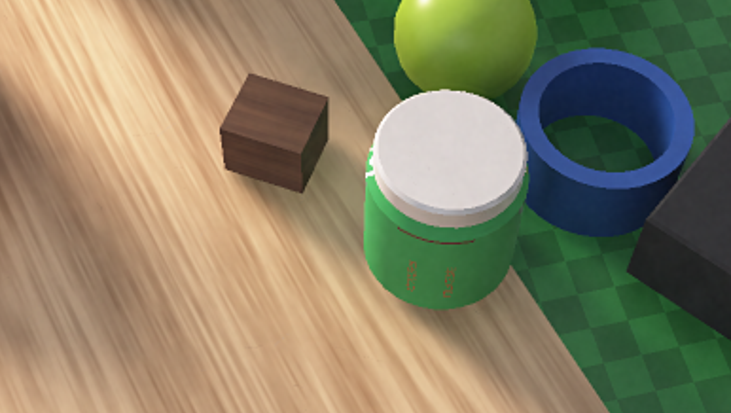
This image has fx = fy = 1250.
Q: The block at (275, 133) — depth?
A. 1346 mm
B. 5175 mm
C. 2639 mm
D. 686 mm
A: D.
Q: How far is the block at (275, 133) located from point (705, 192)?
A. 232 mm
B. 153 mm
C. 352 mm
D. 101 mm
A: A.
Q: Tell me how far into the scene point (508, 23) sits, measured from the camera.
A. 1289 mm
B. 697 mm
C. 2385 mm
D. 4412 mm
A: B.
